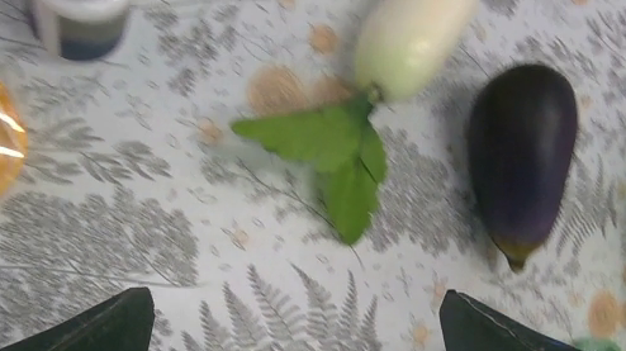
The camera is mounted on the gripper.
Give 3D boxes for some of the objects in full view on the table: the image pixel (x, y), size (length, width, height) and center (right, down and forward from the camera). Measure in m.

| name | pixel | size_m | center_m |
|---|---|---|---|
| purple eggplant | [522, 127] | [0.137, 0.055, 0.071] | [0.144, -0.001, 0.367] |

